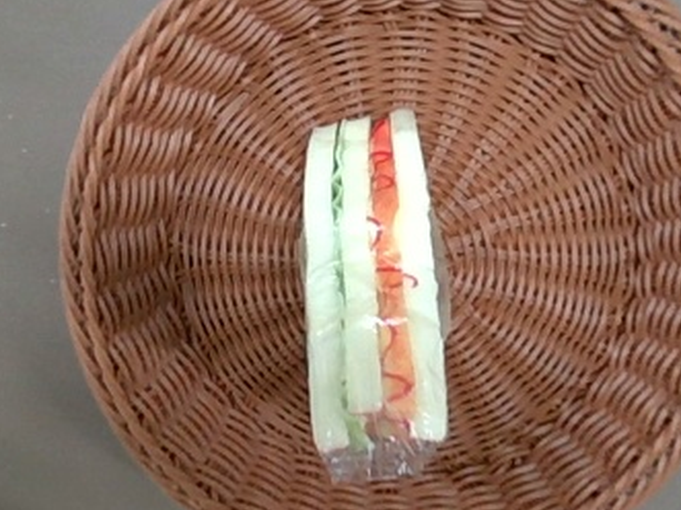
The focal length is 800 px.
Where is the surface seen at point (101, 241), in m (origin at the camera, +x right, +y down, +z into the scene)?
(-0.104, -0.006, 0.346)

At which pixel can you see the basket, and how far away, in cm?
[585,60], 35.1 cm

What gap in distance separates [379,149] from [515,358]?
0.126 m

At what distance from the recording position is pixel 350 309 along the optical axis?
0.946 ft

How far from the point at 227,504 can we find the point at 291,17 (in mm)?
219

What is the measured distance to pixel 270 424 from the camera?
0.394 metres

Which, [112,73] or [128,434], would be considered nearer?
[112,73]

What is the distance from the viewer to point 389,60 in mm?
365

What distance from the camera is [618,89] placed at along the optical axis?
1.140 feet

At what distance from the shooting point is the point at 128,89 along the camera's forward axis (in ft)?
1.070

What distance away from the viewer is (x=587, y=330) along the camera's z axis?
14.81 inches

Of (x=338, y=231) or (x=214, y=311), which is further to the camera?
(x=214, y=311)

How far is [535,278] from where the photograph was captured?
373mm

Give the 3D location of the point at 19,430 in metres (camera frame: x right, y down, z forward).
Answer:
(-0.168, 0.092, 0.409)

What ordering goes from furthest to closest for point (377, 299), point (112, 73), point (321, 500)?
point (321, 500), point (112, 73), point (377, 299)

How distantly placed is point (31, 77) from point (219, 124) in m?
0.096

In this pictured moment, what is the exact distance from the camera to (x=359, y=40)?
0.365 meters

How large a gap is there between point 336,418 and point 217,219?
14.0 cm
